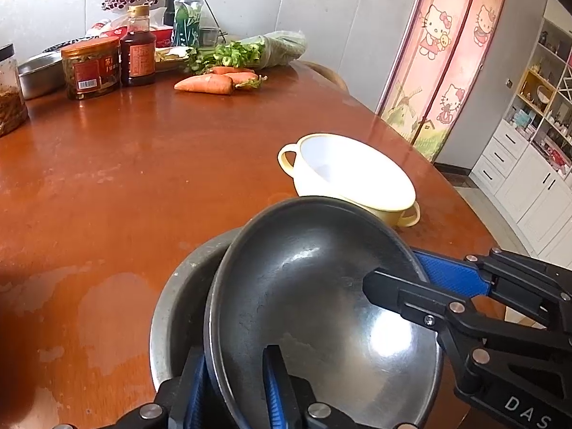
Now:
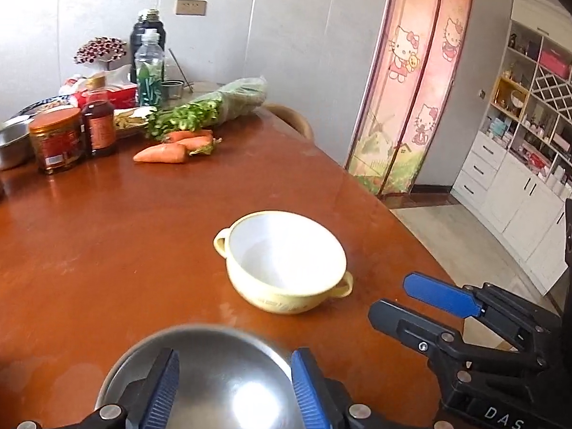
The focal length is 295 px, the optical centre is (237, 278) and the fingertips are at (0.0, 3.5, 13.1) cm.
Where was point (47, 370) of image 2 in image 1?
[76, 282]
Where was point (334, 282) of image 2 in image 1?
[406, 205]
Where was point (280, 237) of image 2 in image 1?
[343, 161]
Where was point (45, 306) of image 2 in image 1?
[76, 214]
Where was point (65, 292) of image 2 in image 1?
[102, 201]
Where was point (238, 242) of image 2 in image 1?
[309, 156]
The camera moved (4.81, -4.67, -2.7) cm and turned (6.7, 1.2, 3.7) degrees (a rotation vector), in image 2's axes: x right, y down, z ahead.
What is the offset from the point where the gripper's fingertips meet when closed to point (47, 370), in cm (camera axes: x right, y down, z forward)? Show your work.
Match in image 1: (76, 282)
Lens distortion: too large to triangulate
Depth by eye ≈ 20.4 cm
Right of the camera ≈ -16.2 cm
Down from the camera ≈ 7.8 cm
Offset = (right, down, depth) - fingertips = (-16.2, 7.8, 20.4) - (0.0, 3.5, 13.1) = (-16.2, 4.3, 7.3) cm
Would the fingertips close on that exact spot? no
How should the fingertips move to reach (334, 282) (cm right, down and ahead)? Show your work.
Match in image 1: (406, 205)
Lens distortion: too large to triangulate
Depth by eye ≈ 24.0 cm
Right of the camera ≈ 8.2 cm
Down from the camera ≈ 0.3 cm
Offset = (right, down, depth) - fingertips = (8.2, 0.3, 24.0) - (0.0, 3.5, 13.1) = (8.2, -3.2, 10.9) cm
Would the fingertips close on that exact spot? no
